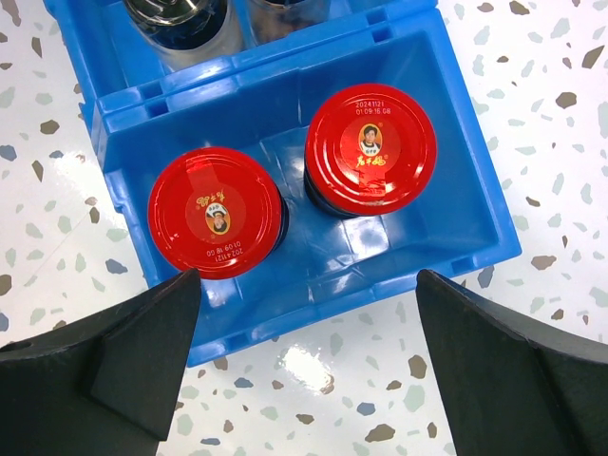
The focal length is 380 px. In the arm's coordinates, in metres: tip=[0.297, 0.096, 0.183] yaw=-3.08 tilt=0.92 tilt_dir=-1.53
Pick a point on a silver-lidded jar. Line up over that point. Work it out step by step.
Silver-lidded jar: pixel (191, 32)
Spot straight below the gripper: (303, 263)
Offset right in the picture ≈ -0.068 m
Offset up in the picture ≈ 0.137 m
Picture right, in the arm's axes = (cos(yaw), sin(yaw)) = (cos(-3.08), sin(-3.08)) = (-0.998, -0.062)
Picture up, in the arm's axes = (-sin(yaw), cos(yaw)) = (0.062, -0.998)
Move = offset right · picture right + offset up · picture up = -0.068 · (-0.998, -0.062) + 0.137 · (0.062, -0.998) = (0.076, -0.133) m
Target = tip + move = (0.297, 0.096) + (0.076, -0.133) = (0.373, -0.037) m
Distance to move = √(0.076² + (-0.133)²) = 0.153 m
Already lined up (within 0.02 m)? 0.153 ≥ 0.02, so no
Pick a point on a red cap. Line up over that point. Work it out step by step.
Red cap: pixel (370, 142)
Spot straight below the gripper: (303, 263)
Offset right in the picture ≈ 0.031 m
Offset up in the picture ≈ 0.064 m
Picture right, in the arm's axes = (cos(yaw), sin(yaw)) = (cos(-3.08), sin(-3.08)) = (-0.998, -0.062)
Picture up, in the arm's axes = (-sin(yaw), cos(yaw)) = (0.062, -0.998)
Move = offset right · picture right + offset up · picture up = 0.031 · (-0.998, -0.062) + 0.064 · (0.062, -0.998) = (-0.027, -0.066) m
Target = tip + move = (0.297, 0.096) + (-0.027, -0.066) = (0.270, 0.030) m
Distance to move = √((-0.027)² + (-0.066)²) = 0.071 m
Already lined up (within 0.02 m)? 0.071 ≥ 0.02, so no
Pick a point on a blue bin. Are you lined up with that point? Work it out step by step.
Blue bin: pixel (252, 102)
Spot straight below the gripper: (303, 263)
Offset right in the picture ≈ -0.034 m
Offset up in the picture ≈ 0.102 m
Picture right, in the arm's axes = (cos(yaw), sin(yaw)) = (cos(-3.08), sin(-3.08)) = (-0.998, -0.062)
Picture up, in the arm's axes = (-sin(yaw), cos(yaw)) = (0.062, -0.998)
Move = offset right · picture right + offset up · picture up = -0.034 · (-0.998, -0.062) + 0.102 · (0.062, -0.998) = (0.040, -0.100) m
Target = tip + move = (0.297, 0.096) + (0.040, -0.100) = (0.337, -0.004) m
Distance to move = √(0.040² + (-0.100)²) = 0.108 m
Lined up (within 0.02 m)? 0.108 ≥ 0.02, so no
